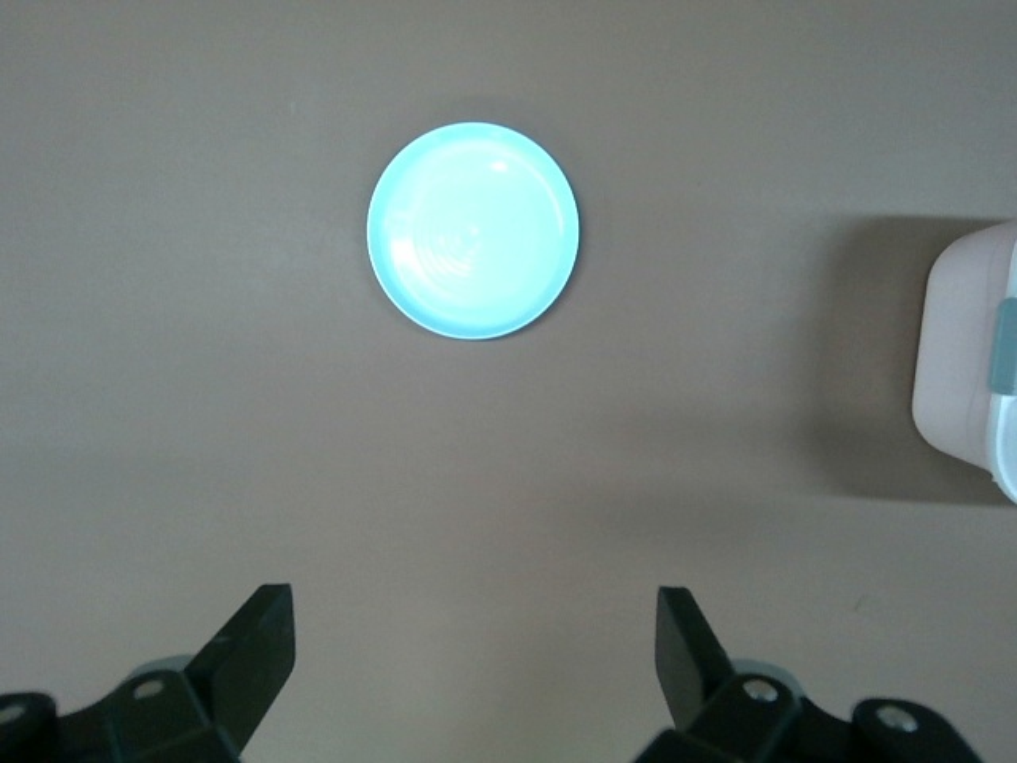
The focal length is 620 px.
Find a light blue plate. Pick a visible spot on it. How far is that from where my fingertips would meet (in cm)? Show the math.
Where the fingertips would meet: at (474, 621), depth ≈ 16.4 cm
Light blue plate: at (471, 215), depth ≈ 54.7 cm
Forward = object depth - fingertip depth = 54.7 - 16.4 = 38.3 cm
Right of the fingertips ≈ -2.7 cm
Down from the fingertips ≈ -21.6 cm
Straight-line distance = √(forward² + right² + down²) = √(38.3² + (-2.7)² + (-21.6)²) = 44.1 cm
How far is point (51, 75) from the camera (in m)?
0.55
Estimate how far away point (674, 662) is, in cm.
13.6
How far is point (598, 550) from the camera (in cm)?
58.1
